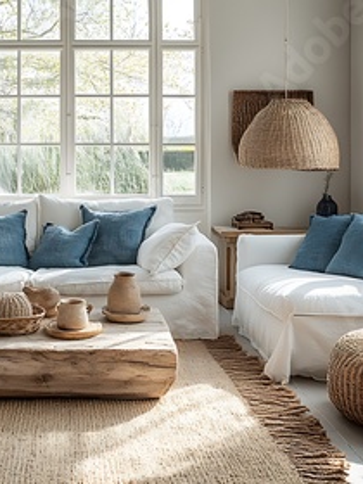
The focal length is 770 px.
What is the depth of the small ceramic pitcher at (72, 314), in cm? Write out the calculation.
Endpoints: (56, 314), (89, 314)
Real span: about 15.1 cm
Span in the image = 89 - 56 = 33 px
Distance from the camera = focal length * real span / span in the image = 770 * 15.1 / 33 = 352.3 cm
